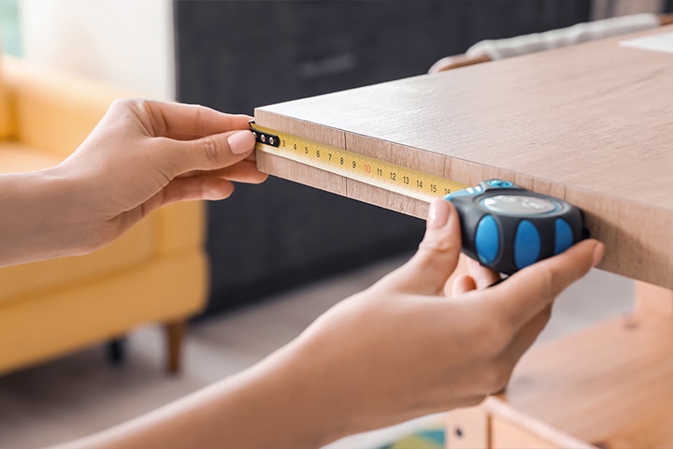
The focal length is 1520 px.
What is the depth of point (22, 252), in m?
1.622
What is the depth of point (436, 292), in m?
1.257
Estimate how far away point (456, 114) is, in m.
1.543
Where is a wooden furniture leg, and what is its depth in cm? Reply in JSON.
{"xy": [174, 344], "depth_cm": 333.0}
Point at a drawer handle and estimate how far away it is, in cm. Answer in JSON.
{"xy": [326, 65], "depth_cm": 378.0}
